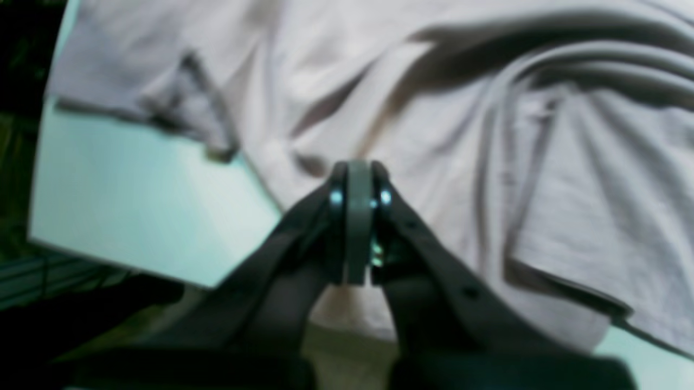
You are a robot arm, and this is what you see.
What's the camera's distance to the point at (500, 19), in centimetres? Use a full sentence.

The point at (500, 19) is at a depth of 18.3 cm.

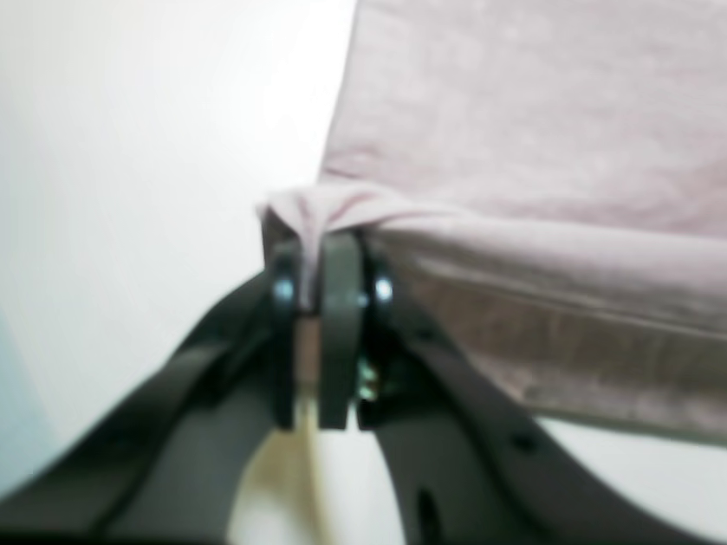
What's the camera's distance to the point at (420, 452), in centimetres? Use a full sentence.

The point at (420, 452) is at a depth of 8.1 cm.

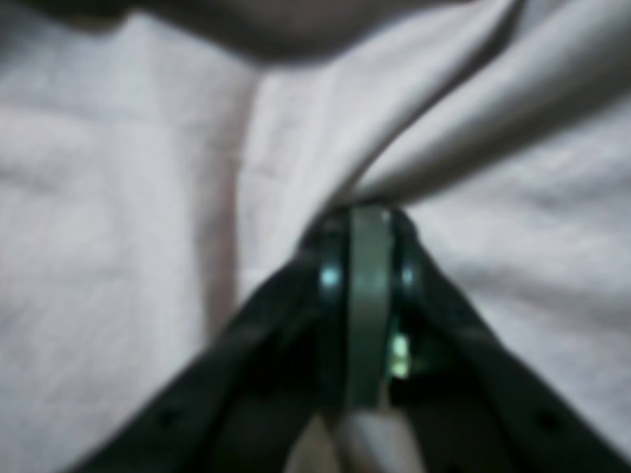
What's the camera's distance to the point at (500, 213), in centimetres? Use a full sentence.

The point at (500, 213) is at a depth of 11.7 cm.

